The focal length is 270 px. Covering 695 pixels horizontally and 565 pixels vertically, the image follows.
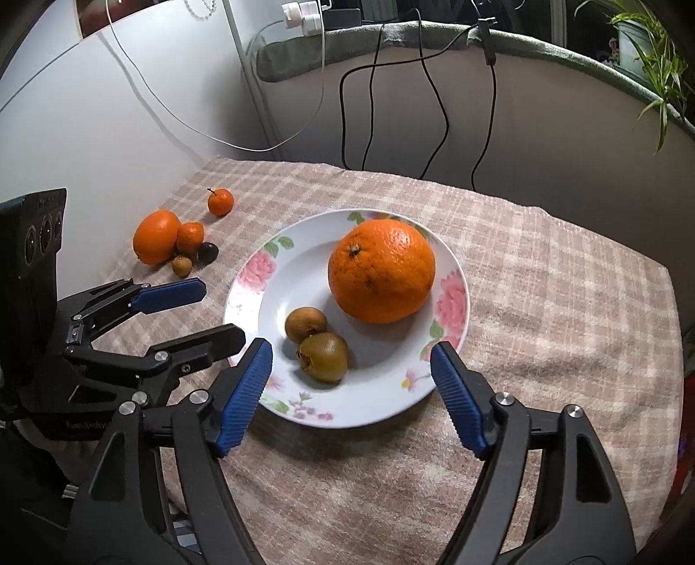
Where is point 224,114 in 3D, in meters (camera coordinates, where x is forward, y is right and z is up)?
(0.448, -0.263, 0.338)

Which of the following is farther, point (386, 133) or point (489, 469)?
point (386, 133)

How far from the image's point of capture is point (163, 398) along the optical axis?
0.266 ft

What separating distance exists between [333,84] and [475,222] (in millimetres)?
345

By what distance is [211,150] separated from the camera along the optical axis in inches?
18.21

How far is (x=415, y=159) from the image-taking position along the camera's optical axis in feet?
1.39

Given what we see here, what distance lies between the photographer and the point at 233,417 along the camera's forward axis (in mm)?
68

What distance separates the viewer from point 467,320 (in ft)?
0.49

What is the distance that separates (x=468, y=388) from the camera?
7.7cm

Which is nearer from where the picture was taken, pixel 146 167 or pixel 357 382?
pixel 357 382

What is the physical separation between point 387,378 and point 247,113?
0.60m

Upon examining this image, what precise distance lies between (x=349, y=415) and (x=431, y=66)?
41.9 centimetres

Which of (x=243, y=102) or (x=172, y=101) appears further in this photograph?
(x=243, y=102)

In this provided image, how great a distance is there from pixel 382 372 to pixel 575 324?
168 millimetres

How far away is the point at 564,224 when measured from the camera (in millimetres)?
225

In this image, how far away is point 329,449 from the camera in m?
0.14

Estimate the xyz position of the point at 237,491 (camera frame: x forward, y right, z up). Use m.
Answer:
(0.127, -0.077, -0.150)

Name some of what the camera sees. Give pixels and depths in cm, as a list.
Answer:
- dark plum (209, 252): 27.0 cm
- small brown fruit (182, 265): 25.9 cm
- white floral plate (269, 278): 21.6 cm
